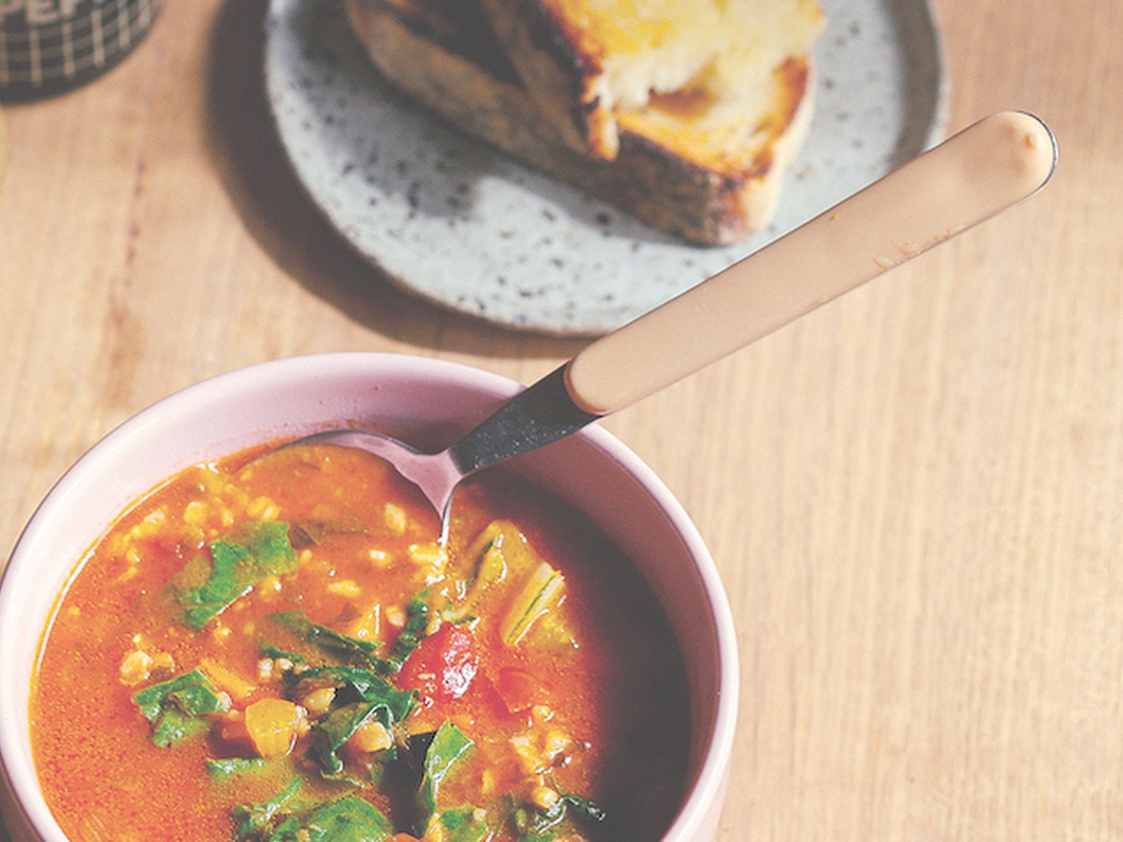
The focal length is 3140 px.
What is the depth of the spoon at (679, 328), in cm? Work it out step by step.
Opposite edges: (399, 477), (1054, 169)
Actual size across the view ≈ 17.0 cm
Apparent size = √((1054 - 399)² + (477 - 169)²) = 724 px
Depth = focal length × actual size / apparent size = 3140 × 17.0 / 724 = 73.7 cm
